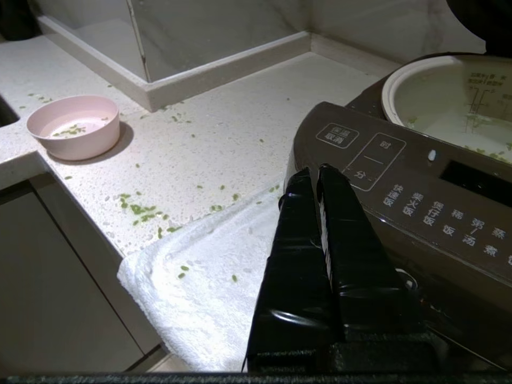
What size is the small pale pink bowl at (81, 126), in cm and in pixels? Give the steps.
True size ≈ 12.3 cm
Opposite edges: (29, 131), (119, 124)
Size in the image = sqrt((119 - 29)^2 + (131 - 124)^2) = 90 px
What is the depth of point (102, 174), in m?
0.481
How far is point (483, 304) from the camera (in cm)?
14.8
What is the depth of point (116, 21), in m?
0.554
